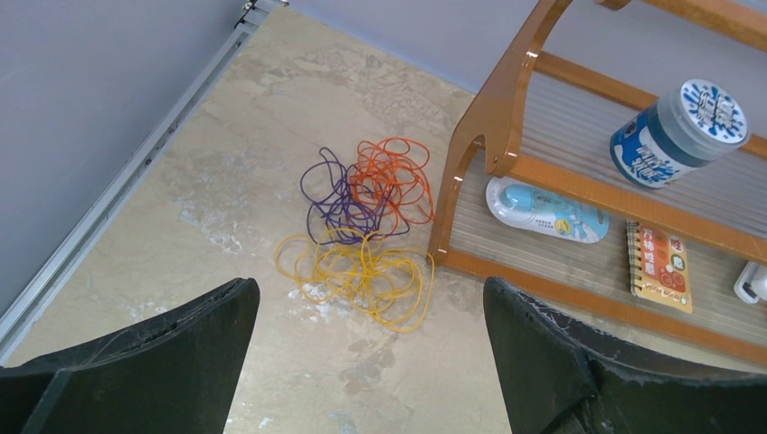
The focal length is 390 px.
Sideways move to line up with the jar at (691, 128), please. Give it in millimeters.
Roughly 229mm right for the jar at (691, 128).

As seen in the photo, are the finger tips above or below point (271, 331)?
The finger tips appear above point (271, 331) in the photo.

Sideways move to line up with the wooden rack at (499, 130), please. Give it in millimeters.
Roughly 101mm right for the wooden rack at (499, 130).

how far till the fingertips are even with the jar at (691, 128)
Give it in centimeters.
Looks like 15.7cm.

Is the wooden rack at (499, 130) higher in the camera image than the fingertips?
Yes.

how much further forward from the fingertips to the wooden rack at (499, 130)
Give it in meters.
About 0.196m along the axis.

